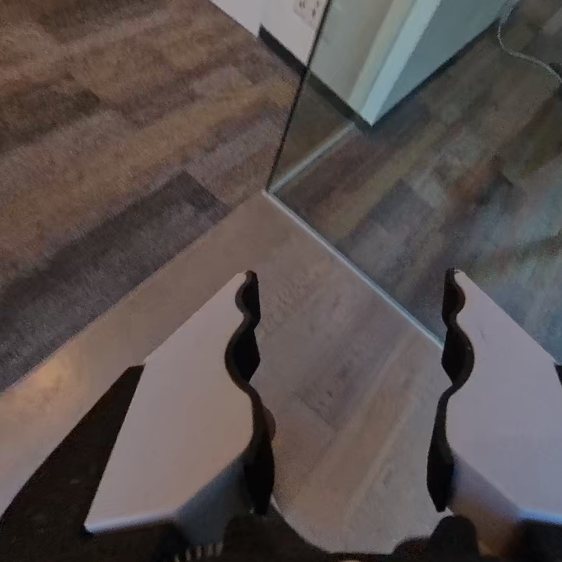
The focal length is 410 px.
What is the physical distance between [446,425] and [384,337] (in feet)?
4.182

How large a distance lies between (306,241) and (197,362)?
4.292 feet

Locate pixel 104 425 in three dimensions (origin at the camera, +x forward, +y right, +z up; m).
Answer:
(0.082, -0.032, -0.028)

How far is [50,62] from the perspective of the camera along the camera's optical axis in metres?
1.462

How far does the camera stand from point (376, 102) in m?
1.581

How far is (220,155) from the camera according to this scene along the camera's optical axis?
1.466 meters

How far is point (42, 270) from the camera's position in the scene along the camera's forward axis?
1166mm

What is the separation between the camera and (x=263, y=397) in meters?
1.126

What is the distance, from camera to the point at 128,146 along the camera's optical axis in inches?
54.92

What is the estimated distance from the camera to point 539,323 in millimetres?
1487

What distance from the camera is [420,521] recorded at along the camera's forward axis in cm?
105.6

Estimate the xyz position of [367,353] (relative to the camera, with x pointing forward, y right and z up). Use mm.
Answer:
(1254, 283, -237)

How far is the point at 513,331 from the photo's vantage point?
0.091 m

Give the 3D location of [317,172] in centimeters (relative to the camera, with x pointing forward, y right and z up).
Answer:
(153.6, 15.1, 39.6)

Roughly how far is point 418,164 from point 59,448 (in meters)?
1.823
